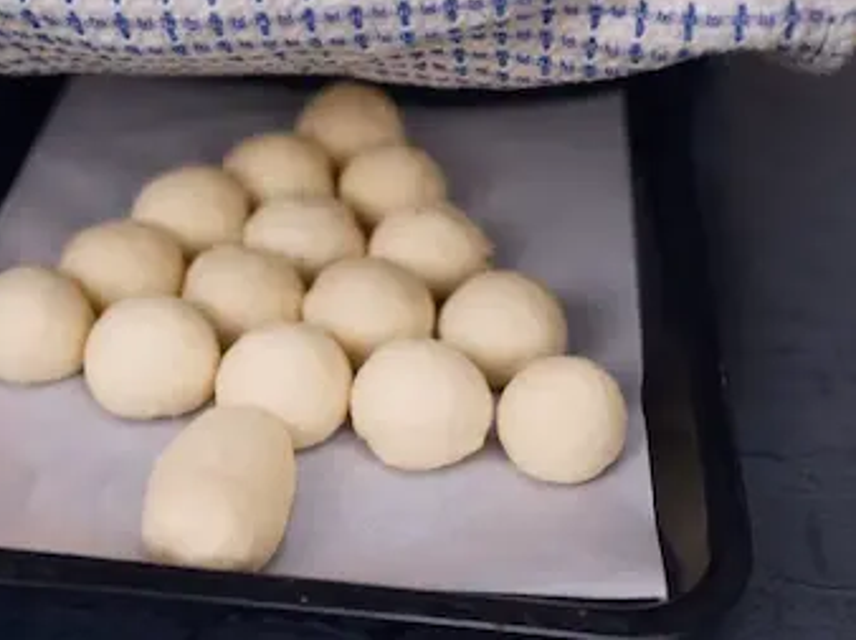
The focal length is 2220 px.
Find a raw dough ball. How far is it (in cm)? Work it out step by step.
Location: (221, 492)
Opposite edges: (178, 565), (267, 413)
Span in the image = √((267 − 178)² + (565 − 413)²) = 176 px
Real span ≈ 5.7 cm
Distance = focal length × real span ÷ span in the image = 2220 × 5.7 ÷ 176 = 71.9 cm
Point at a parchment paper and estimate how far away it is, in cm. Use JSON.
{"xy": [343, 489], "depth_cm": 75.1}
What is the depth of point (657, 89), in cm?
93.0
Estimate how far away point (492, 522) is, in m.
0.734
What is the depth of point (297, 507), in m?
0.742
